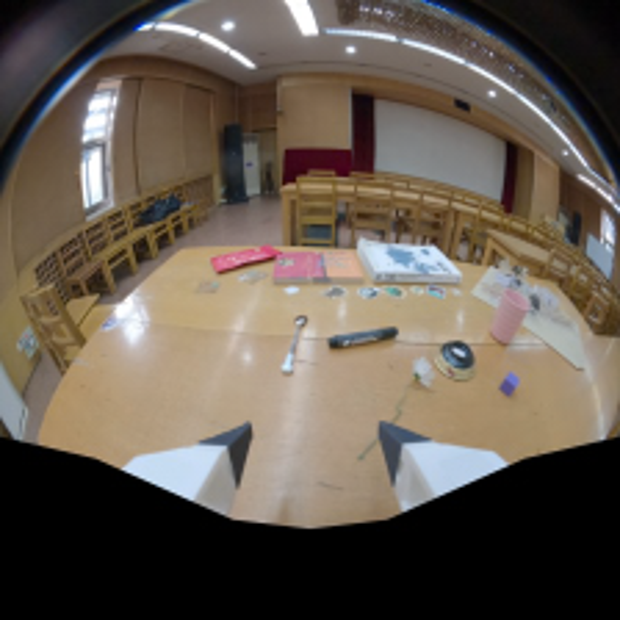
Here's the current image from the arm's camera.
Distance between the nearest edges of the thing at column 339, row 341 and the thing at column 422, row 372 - 0.09 m
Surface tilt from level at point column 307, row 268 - 0°
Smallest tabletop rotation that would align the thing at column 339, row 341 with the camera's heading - 79°
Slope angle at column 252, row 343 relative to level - 0°
